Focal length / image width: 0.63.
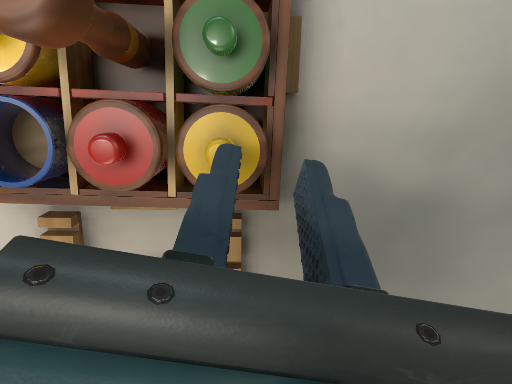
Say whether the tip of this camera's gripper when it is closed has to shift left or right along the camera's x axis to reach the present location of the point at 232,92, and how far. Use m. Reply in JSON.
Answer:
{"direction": "left", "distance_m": 0.019}

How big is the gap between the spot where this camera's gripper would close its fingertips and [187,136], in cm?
6.1

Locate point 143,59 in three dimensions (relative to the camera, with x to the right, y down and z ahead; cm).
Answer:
(-7.2, -8.5, 21.3)

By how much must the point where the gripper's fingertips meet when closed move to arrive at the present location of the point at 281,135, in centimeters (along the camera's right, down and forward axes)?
(1.0, -2.6, 5.4)

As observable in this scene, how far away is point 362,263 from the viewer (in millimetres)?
95

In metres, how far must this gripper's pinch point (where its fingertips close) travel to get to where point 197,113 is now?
0.061

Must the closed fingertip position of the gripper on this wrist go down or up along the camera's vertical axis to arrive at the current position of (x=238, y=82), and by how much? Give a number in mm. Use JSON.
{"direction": "up", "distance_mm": 51}

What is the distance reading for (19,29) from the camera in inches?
4.14

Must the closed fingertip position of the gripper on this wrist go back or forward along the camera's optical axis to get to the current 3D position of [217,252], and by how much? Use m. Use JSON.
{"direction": "back", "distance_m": 0.064}

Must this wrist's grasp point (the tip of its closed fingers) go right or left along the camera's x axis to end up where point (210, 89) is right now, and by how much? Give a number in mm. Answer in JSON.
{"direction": "left", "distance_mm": 31}

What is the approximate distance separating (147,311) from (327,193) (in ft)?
0.278

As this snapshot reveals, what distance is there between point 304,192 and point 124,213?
0.175m

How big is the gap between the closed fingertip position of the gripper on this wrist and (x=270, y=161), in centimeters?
5.8

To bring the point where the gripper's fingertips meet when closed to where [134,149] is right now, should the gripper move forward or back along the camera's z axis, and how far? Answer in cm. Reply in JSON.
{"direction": "forward", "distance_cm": 3.5}

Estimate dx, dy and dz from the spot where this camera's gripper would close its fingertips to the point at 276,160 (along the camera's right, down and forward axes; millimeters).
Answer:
(7, -10, 58)

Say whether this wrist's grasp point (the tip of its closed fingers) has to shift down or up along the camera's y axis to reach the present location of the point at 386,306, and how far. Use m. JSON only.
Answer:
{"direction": "down", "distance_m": 0.033}

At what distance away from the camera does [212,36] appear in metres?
0.161

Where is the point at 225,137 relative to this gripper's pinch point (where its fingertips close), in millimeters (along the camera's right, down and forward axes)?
(-23, -21, 32)

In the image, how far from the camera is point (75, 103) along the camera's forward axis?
20.2 cm

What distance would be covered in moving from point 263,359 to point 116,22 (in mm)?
176
